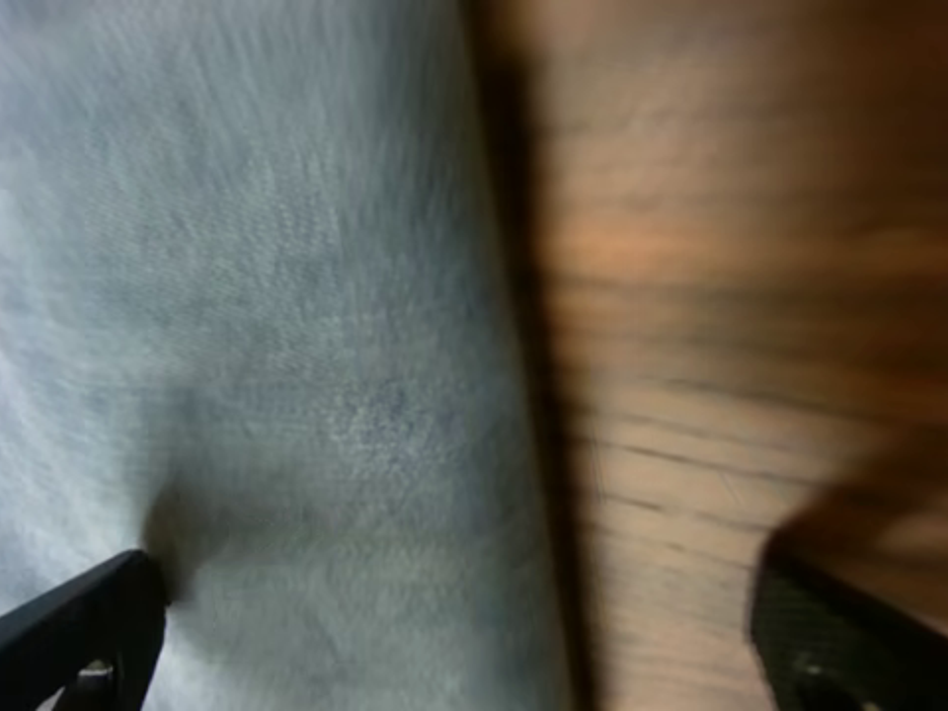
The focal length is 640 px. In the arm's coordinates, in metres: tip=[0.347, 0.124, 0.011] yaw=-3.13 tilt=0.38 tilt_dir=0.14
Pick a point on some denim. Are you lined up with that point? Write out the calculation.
Denim: at (176, 358)
Where the gripper would land: (484, 535)
Offset right in the image ≈ -0.058 m
Offset up in the image ≈ 0.022 m
Image right, in the arm's axes = (cos(yaw), sin(yaw)) = (cos(-3.13), sin(-3.13)) = (-1.000, -0.012)
Image up, in the arm's axes = (-sin(yaw), cos(yaw)) = (0.012, -1.000)
Move = offset right × image right + offset up × image up = -0.058 × (-1.000, -0.012) + 0.022 × (0.012, -1.000) = (0.058, -0.021) m
Target = tip + move = (0.347, 0.124) + (0.058, -0.021) = (0.405, 0.103) m
Distance to move = √(0.058² + (-0.021)²) = 0.062 m
Lined up (within 0.02 m)? 0.062 ≥ 0.02, so no
